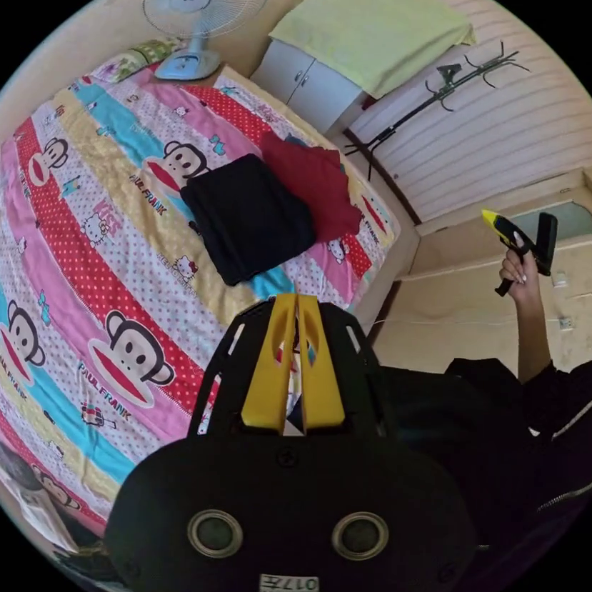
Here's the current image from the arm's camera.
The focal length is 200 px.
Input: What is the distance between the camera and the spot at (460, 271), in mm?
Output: 1360
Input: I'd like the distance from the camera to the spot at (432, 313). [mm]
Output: 1370
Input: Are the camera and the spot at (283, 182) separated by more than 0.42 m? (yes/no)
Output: Yes.
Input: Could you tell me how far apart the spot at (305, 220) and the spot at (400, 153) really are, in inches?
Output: 90.2
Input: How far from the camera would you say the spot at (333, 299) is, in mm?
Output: 689
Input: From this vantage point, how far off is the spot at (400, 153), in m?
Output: 1.839
